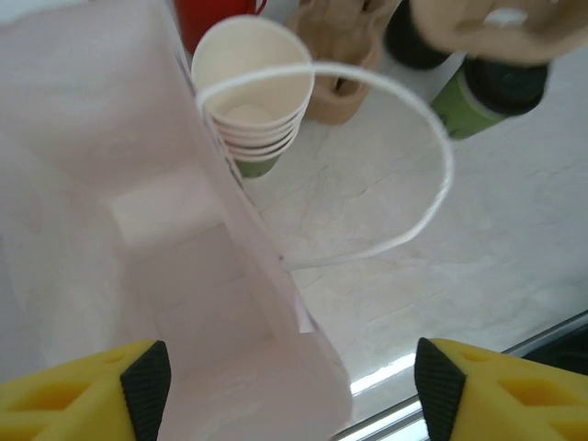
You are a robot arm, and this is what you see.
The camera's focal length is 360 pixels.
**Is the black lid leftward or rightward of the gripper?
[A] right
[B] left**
[A]

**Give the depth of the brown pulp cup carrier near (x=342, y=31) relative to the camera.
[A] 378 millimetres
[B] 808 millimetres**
[A]

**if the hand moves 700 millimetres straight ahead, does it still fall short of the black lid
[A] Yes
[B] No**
[B]

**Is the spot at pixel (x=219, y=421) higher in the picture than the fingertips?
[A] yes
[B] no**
[B]

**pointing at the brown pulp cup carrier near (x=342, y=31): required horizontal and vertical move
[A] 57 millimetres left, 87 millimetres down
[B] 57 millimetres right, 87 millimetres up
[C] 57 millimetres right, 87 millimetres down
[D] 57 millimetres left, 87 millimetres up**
[B]

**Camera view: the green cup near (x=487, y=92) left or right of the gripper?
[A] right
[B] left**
[A]

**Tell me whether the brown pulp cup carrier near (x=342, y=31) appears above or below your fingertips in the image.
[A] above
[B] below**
[A]

